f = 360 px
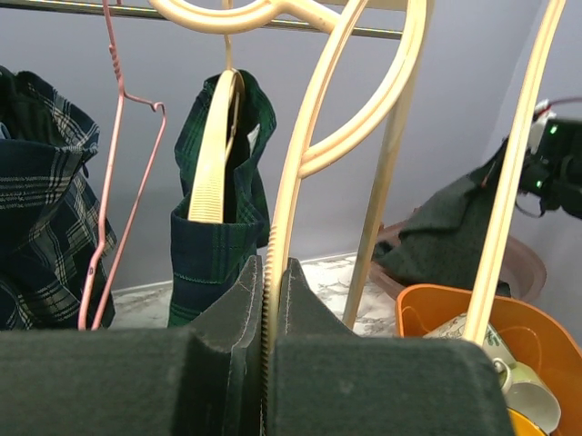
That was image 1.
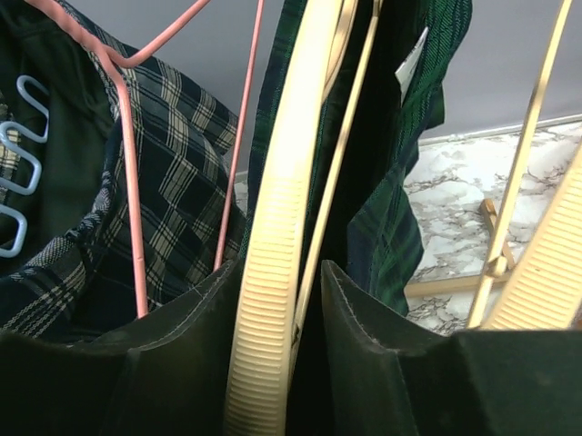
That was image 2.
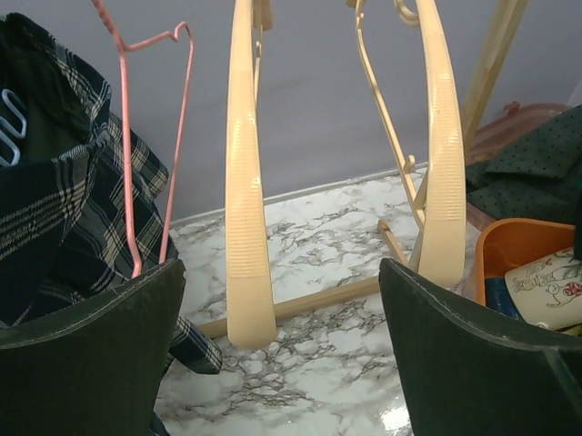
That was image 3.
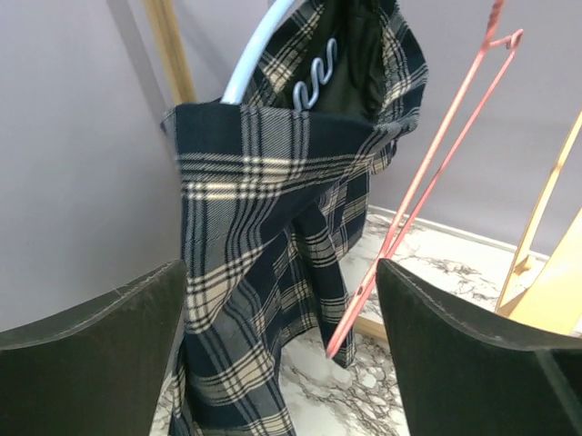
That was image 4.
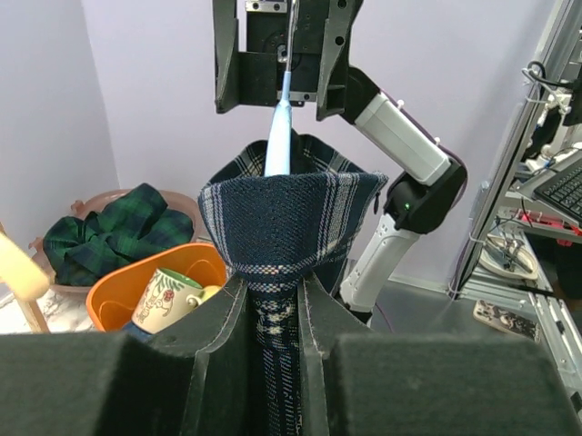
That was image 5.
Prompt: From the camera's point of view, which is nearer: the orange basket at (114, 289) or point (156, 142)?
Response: The orange basket at (114, 289).

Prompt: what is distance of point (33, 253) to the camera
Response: 825 millimeters.

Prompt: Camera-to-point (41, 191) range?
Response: 856 millimeters.

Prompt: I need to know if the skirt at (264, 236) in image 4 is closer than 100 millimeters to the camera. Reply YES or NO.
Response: NO.

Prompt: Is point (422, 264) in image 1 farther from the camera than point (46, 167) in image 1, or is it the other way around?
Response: Point (422, 264) in image 1.

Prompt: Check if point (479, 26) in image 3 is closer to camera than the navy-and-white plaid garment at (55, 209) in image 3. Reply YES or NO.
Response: NO.

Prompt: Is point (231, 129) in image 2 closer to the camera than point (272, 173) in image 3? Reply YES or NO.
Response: YES.

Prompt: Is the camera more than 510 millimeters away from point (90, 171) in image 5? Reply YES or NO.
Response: YES.

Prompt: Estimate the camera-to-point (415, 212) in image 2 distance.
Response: 624 millimeters.

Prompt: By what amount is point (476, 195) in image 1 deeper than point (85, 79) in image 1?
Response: 107 millimeters.

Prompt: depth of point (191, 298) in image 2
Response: 100 millimeters.

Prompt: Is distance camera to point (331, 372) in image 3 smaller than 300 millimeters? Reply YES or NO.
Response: NO.

